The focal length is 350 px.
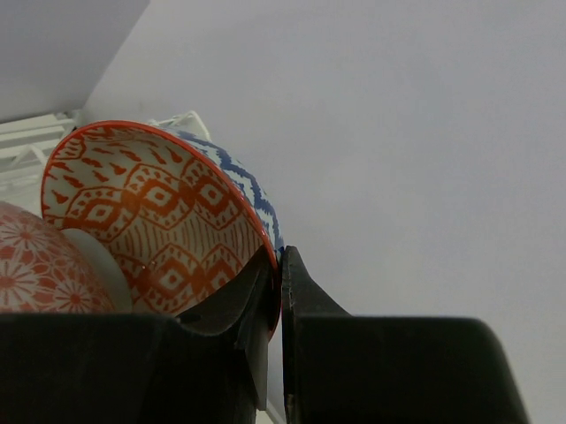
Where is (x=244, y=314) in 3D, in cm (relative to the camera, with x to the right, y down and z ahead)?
(-1.0, 2.3, 7.7)

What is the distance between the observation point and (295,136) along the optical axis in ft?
1.182

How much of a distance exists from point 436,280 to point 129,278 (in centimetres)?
29.9

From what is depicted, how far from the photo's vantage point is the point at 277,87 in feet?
1.136

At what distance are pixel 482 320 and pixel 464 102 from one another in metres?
0.223

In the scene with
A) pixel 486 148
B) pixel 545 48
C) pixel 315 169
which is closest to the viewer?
pixel 545 48

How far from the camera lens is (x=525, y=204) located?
11.53 inches

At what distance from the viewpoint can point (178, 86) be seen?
0.398 m

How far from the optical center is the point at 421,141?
1.012ft

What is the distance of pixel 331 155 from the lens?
0.352 m

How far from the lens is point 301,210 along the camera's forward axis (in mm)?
398

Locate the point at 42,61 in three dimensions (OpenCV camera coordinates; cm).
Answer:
(-25.0, -15.0, 34.7)

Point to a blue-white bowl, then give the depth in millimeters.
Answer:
[240, 175], 133 millimeters

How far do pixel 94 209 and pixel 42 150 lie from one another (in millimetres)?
319

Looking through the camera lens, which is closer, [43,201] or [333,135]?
[43,201]

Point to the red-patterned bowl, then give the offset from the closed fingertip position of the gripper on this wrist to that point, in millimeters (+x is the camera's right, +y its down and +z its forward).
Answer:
(159, 212), offset (-61, -17, 27)

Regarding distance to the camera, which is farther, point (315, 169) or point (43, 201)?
point (315, 169)

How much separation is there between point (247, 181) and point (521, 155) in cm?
25.2

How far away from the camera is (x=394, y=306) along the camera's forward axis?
1.309 ft
